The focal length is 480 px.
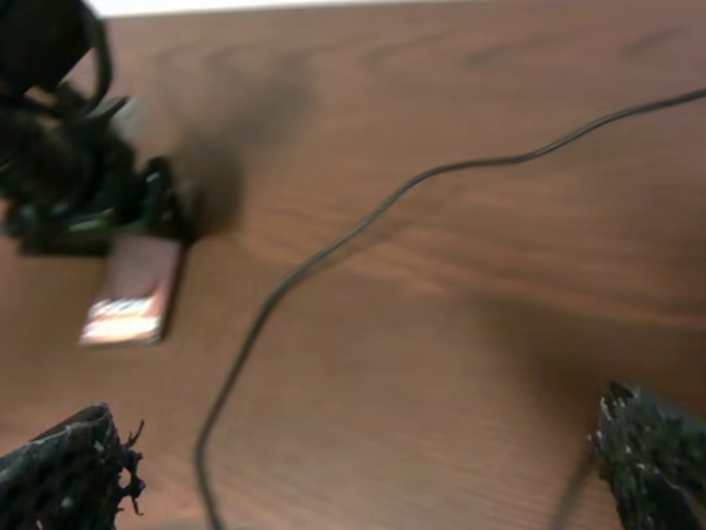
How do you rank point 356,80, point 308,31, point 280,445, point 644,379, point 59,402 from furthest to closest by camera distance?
point 308,31 → point 356,80 → point 59,402 → point 280,445 → point 644,379

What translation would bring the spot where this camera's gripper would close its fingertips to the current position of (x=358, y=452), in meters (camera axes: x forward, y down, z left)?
(0.201, 0.082, -0.005)

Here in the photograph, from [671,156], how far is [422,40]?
258mm

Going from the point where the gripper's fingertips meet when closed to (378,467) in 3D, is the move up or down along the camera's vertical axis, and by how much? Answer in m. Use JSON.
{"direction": "down", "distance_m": 0.088}

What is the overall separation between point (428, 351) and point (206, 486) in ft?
0.558

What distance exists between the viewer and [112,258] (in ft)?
1.401

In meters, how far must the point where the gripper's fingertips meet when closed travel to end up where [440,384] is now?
0.220

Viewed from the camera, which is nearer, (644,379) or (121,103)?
(644,379)

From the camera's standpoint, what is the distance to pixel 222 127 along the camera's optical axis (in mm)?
495

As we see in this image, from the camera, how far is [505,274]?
0.331 m

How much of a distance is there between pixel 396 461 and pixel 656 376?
0.159 m

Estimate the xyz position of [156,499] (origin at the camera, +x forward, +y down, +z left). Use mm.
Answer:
(313, 156, 131)

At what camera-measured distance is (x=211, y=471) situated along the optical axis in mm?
313

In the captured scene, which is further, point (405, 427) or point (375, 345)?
point (375, 345)

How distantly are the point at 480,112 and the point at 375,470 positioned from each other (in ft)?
0.986

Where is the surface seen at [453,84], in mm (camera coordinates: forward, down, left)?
(439, -166, -93)

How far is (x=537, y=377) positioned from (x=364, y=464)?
11.8 centimetres

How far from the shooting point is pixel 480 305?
12.73 inches

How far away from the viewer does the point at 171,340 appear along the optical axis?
14.75 inches

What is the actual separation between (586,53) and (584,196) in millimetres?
158

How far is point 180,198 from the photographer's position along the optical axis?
15.16 inches

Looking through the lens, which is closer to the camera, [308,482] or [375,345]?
[308,482]

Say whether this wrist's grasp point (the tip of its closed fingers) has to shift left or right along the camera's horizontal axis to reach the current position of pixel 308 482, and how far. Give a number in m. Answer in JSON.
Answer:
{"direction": "left", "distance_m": 0.026}

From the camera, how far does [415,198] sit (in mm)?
383

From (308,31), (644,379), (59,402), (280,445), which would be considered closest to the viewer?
(644,379)

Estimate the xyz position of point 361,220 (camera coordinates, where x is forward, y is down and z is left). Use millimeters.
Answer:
(386, -36, -6)

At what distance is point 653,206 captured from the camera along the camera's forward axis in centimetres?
32.8
